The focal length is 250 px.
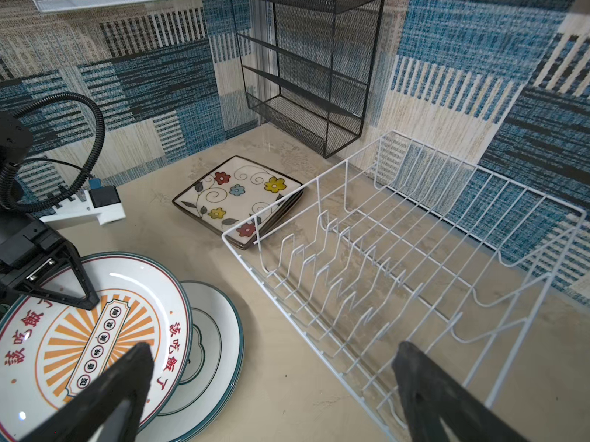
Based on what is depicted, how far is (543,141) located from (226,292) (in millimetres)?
558

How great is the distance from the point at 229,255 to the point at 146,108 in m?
0.471

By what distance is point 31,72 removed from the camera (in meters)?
0.464

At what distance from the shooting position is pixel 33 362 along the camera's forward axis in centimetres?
25.7

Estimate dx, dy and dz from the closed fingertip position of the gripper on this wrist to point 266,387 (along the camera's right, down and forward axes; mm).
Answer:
(-33, 167, 252)

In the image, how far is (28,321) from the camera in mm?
264

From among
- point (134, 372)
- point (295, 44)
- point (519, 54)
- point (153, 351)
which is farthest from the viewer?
point (295, 44)

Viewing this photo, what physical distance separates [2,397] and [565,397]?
26.42 inches

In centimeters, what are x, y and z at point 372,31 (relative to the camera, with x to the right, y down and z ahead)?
(14.9, -34.4, 49.5)

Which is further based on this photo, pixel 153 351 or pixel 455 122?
pixel 455 122

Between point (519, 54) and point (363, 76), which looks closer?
point (519, 54)

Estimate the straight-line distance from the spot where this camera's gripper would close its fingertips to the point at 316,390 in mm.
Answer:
306

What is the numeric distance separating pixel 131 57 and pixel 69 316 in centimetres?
56.8

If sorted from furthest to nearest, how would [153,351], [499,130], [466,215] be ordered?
[466,215] → [499,130] → [153,351]

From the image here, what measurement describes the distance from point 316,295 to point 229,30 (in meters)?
0.705

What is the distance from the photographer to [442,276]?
472 millimetres

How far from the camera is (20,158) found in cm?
23.6

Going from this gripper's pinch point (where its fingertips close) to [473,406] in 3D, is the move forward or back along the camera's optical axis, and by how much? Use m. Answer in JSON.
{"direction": "back", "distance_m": 0.025}

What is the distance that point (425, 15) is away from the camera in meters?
0.449

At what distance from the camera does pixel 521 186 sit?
45.8 centimetres

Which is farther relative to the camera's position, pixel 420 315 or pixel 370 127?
pixel 370 127

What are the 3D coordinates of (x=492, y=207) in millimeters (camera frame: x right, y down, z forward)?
(372, -24, 508)

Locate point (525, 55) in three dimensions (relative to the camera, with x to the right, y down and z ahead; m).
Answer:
(0.331, -0.225, 0.389)

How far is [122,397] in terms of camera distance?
7.4cm

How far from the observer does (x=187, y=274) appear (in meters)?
0.458

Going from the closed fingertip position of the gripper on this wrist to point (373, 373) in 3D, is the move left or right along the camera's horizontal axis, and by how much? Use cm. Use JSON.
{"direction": "right", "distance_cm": 11.6}

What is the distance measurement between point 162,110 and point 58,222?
49.7 centimetres
